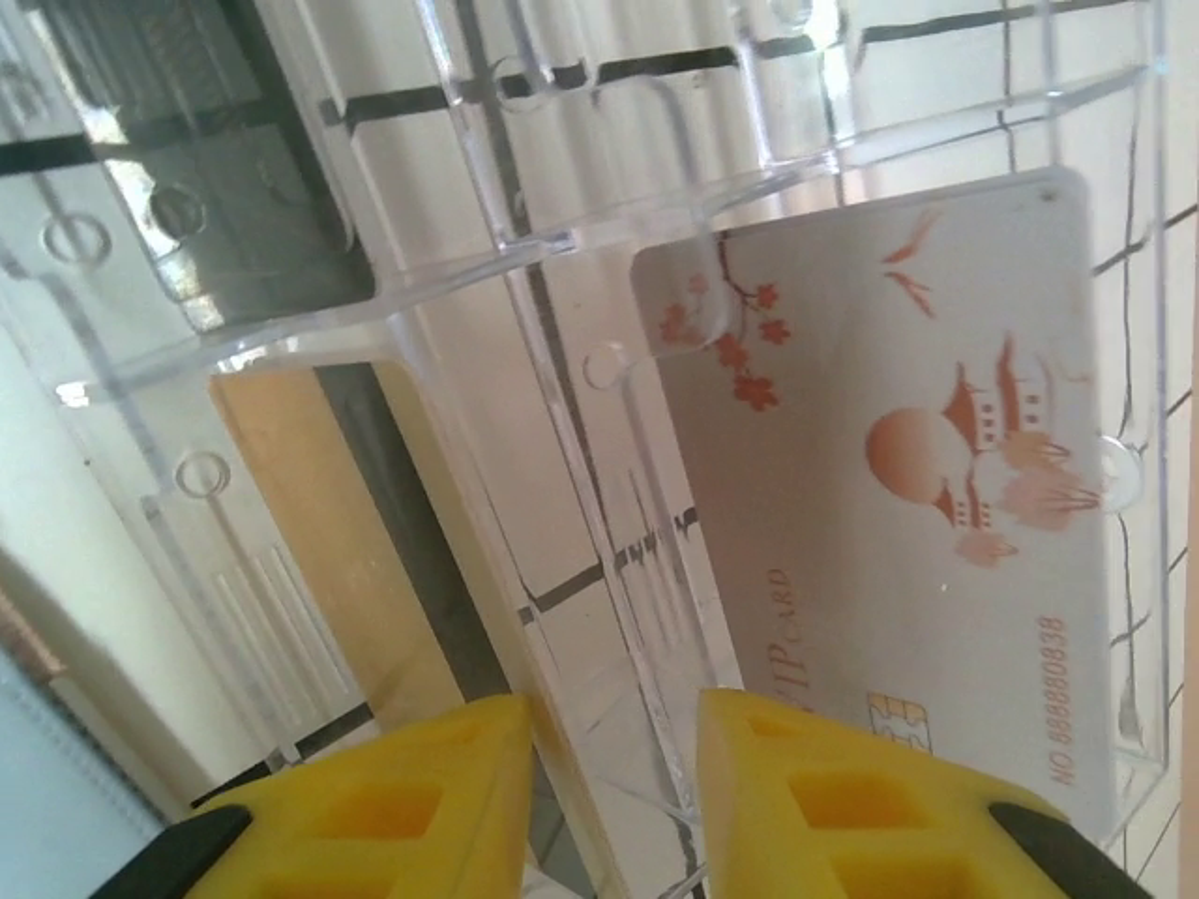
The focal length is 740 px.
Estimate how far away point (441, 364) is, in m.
0.136
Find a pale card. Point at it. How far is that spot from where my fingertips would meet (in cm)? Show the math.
Where the fingertips would meet: pixel (615, 730), depth: about 9.3 cm
Pale card: pixel (883, 469), depth: about 9.1 cm
Forward = object depth - fingertip depth = 9.1 - 9.3 = -0.2 cm
Right of the fingertips: about 3.3 cm
Down from the fingertips: about -3.3 cm
Total distance = sqrt(forward^2 + right^2 + down^2) = sqrt((-0.2)^2 + 3.3^2 + (-3.3)^2) = 4.7 cm
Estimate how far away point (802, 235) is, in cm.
8.4
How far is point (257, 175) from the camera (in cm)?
11.2
